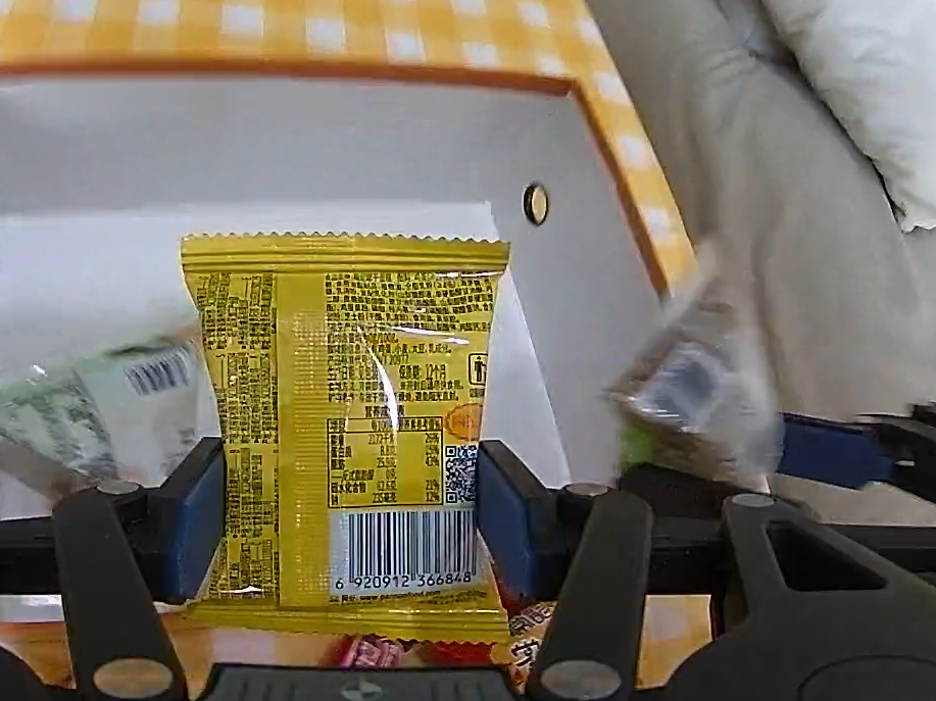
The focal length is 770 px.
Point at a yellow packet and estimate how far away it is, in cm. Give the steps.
Position in the image: (346, 422)
Opposite edges: (341, 626), (344, 237)
Apparent size = √((344 - 341)² + (626 - 237)²) = 389 px
Real size ≈ 7.6 cm
Distance = focal length × real size / apparent size = 770 × 7.6 / 389 = 15.0 cm
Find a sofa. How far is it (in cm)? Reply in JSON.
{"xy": [744, 86], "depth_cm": 65.7}
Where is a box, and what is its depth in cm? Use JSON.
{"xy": [601, 167], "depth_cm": 35.2}
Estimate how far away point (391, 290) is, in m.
0.14
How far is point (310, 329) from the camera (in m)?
0.14
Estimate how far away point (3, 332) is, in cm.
33.6
